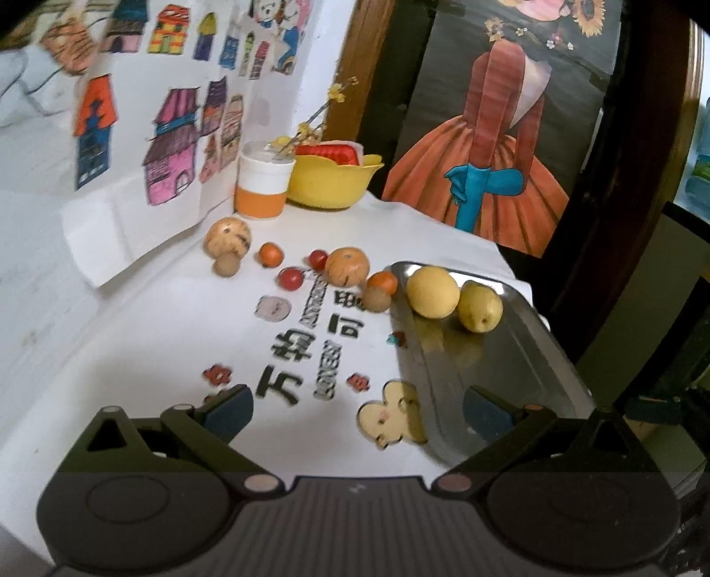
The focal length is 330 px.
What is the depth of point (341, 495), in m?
0.055
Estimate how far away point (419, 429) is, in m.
0.226
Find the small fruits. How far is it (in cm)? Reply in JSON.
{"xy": [347, 266], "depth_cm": 34.3}
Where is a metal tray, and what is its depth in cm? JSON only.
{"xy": [524, 355], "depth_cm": 33.8}
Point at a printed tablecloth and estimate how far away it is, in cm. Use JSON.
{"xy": [155, 337], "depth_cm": 22.6}
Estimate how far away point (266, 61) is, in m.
0.366
